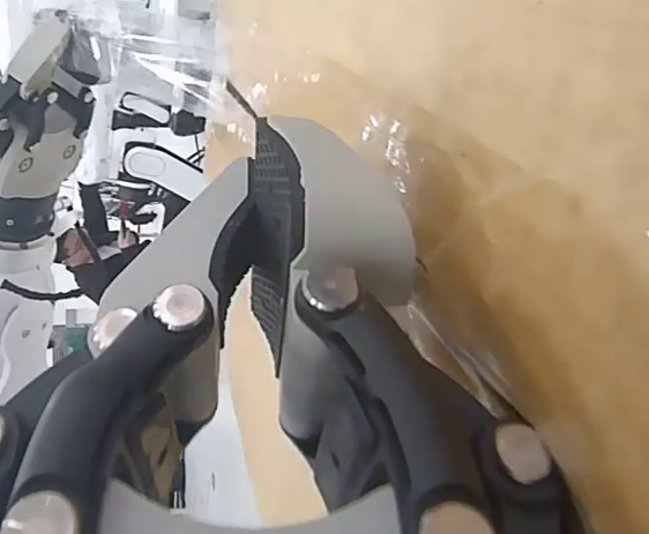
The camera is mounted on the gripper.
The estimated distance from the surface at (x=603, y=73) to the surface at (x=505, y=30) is 2.1 cm.
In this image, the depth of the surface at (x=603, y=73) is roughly 7.3 cm.
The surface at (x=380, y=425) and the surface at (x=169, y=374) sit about 3.0 cm from each other.
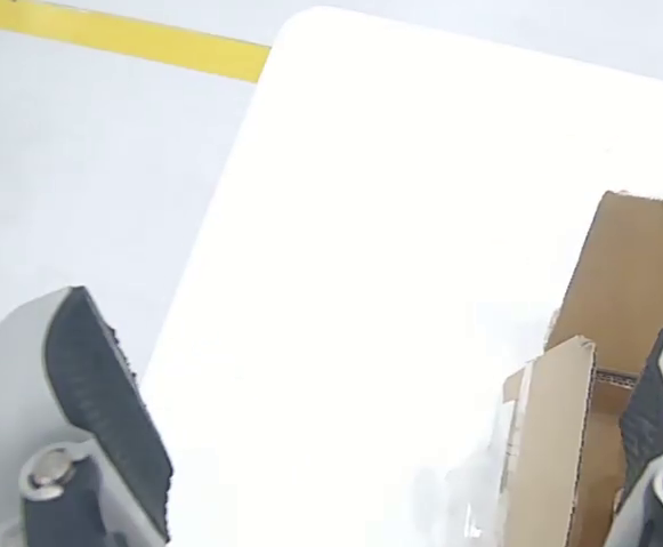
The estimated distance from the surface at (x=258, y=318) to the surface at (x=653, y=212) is 36.6 cm.
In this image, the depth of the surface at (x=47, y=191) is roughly 62.0 cm.
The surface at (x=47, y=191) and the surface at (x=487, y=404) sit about 51.6 cm from each other.
